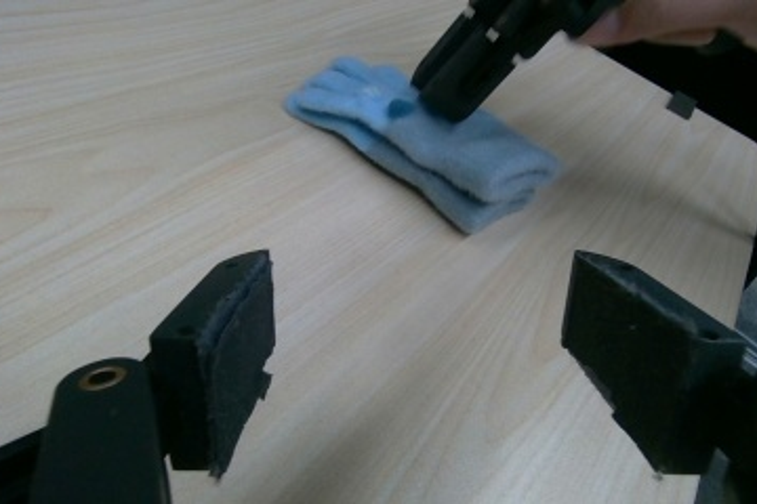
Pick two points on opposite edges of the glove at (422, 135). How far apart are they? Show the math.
Actual size ≈ 13.0 cm
Edge pixels: (324, 69), (524, 205)
Size in the image = √((524 − 324)² + (205 − 69)²) = 242 px
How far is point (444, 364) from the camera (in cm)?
16.6
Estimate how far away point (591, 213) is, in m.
0.253
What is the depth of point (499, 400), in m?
0.163
